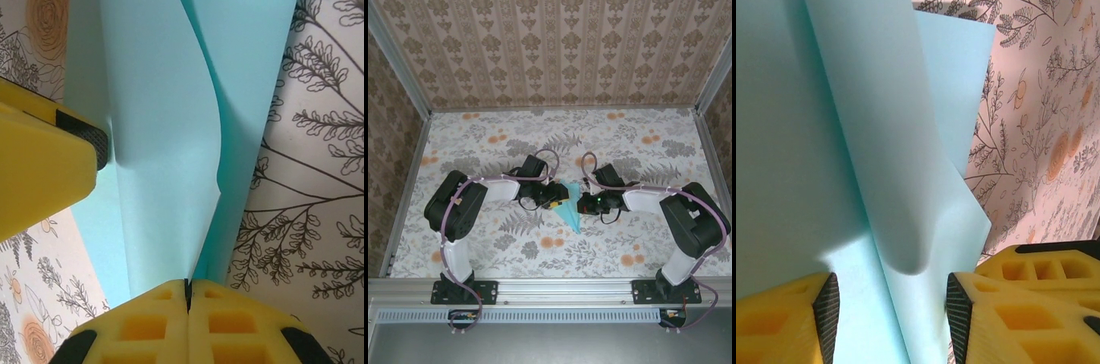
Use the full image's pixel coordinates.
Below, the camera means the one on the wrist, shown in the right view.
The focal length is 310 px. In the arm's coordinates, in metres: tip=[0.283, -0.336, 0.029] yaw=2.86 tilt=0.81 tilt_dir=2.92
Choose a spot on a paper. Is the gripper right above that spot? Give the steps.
Paper: at (747, 139)
Going straight down, the gripper lands at: (861, 265)
Error right in the image ≈ -0.028 m
Error up in the image ≈ 0.050 m
Image right, in the arm's axes = (cos(yaw), sin(yaw)) = (cos(2.86), sin(2.86)) = (-0.961, 0.278)
Image up, in the arm's axes = (-sin(yaw), cos(yaw)) = (-0.278, -0.961)
Move = error right × image right + error up × image up = -0.028 × (-0.961, 0.278) + 0.050 × (-0.278, -0.961) = (0.013, -0.056) m
Goal = tip + move = (0.283, -0.336) + (0.013, -0.056) = (0.296, -0.392) m
Length of the move = √(0.013² + (-0.056)²) = 0.057 m
Lined up (within 0.02 m)? 0.057 ≥ 0.02, so no
